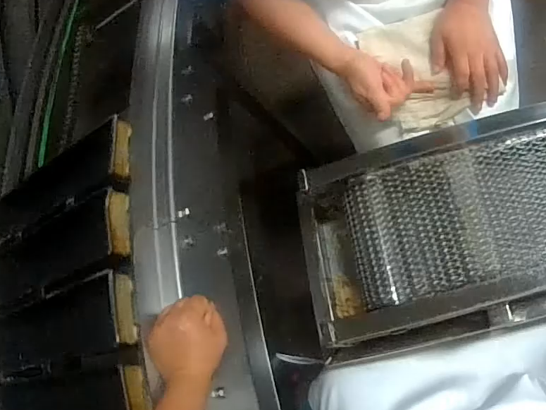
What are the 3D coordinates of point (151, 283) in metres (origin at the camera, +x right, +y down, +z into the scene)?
(-0.155, 0.092, 0.521)

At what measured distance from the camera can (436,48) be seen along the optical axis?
581 millimetres

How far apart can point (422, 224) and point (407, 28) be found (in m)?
0.343

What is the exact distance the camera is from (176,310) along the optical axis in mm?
475

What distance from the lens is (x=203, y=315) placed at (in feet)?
1.563

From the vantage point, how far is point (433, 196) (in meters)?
0.458

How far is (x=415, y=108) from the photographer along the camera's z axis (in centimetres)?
61.4

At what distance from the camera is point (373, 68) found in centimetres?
56.9

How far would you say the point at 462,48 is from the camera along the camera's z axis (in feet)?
1.801

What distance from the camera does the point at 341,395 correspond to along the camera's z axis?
57.5cm

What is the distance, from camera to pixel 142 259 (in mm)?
534

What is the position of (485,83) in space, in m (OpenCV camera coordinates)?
(0.296, -0.184, 0.555)

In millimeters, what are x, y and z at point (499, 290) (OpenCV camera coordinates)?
(233, 88, 399)
